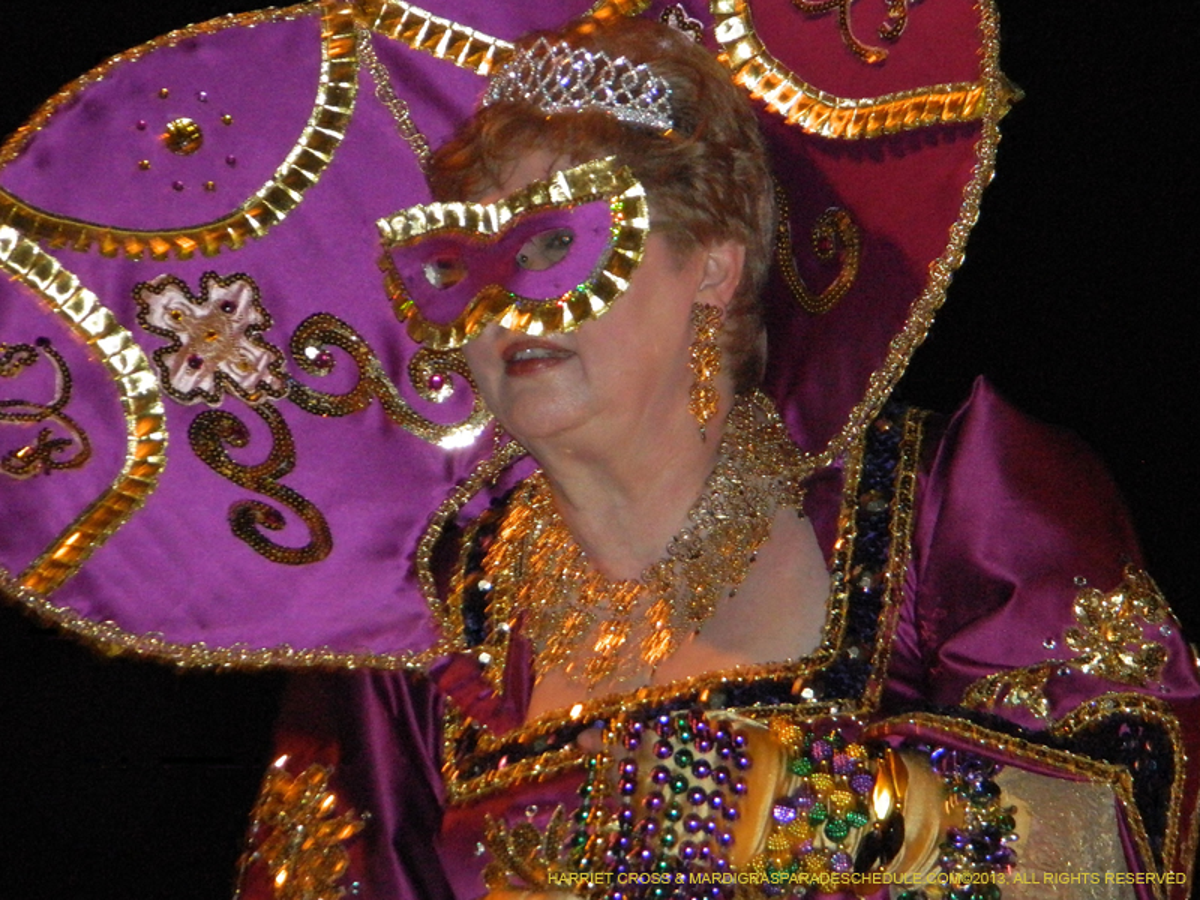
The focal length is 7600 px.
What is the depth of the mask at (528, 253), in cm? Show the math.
Endpoints: (388, 294), (649, 228)
True span ≈ 16.0 cm
Span in pixels = √((649 - 388)² + (294 - 228)²) = 269 px
Distance from the camera = focal length × true span / span in pixels = 7600 × 16.0 / 269 = 452.0 cm
